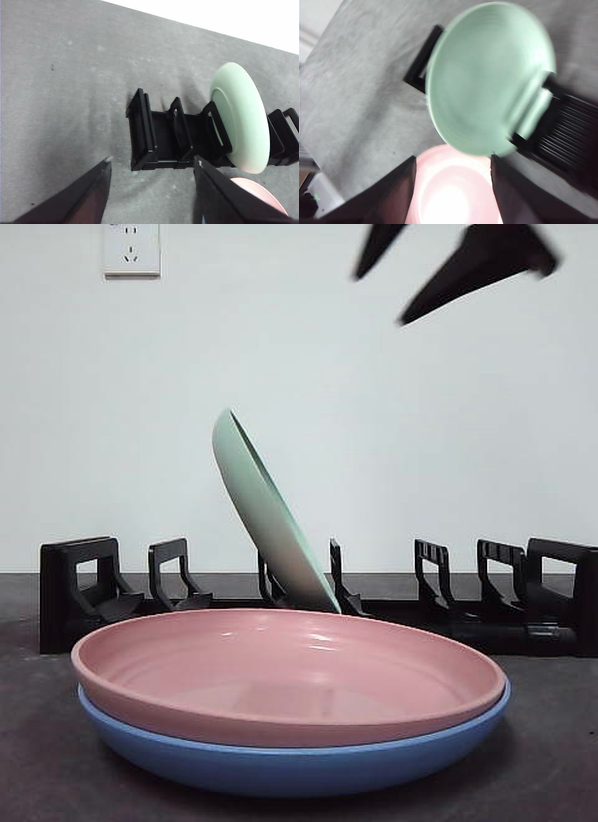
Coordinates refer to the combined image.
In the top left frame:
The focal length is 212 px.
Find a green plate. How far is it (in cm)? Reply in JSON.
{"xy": [240, 117], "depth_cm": 30.6}
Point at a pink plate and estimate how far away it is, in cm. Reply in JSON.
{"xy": [255, 188], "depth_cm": 41.0}
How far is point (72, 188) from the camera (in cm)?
8.8
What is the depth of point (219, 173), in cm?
9.9
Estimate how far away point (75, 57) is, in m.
0.454
